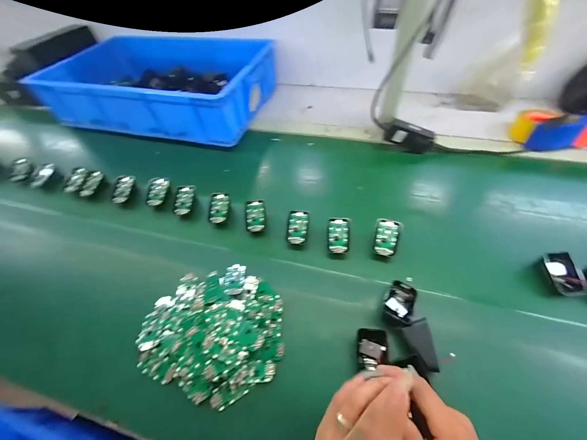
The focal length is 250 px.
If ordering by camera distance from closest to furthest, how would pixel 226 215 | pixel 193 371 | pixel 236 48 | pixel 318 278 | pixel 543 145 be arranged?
pixel 193 371, pixel 318 278, pixel 226 215, pixel 543 145, pixel 236 48

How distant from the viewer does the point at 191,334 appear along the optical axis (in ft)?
1.24

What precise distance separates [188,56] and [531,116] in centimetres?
102.7

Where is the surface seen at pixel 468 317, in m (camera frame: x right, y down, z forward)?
(0.307, 0.170, 0.433)

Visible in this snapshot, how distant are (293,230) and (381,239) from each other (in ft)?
0.55

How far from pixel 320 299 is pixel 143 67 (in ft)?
3.98

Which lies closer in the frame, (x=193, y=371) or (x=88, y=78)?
(x=193, y=371)

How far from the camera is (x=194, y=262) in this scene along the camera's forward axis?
52.4cm

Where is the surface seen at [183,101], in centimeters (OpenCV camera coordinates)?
(-26.8, -29.0, 60.5)

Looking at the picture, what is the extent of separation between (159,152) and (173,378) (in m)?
0.57

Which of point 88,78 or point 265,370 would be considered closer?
point 265,370

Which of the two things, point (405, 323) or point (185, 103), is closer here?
point (405, 323)

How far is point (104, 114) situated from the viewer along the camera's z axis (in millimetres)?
732

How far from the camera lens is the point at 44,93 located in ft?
2.36

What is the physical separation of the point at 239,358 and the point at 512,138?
79.8cm

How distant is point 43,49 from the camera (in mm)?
814

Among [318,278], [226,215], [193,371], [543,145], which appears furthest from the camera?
[543,145]

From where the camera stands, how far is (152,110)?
2.167 ft

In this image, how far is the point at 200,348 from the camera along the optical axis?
1.217 feet

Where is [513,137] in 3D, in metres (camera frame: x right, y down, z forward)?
(0.555, -0.208, 0.624)

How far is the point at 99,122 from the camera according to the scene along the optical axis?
76.1 centimetres

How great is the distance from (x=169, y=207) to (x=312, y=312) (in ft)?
1.34

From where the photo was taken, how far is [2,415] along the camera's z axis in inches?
22.09
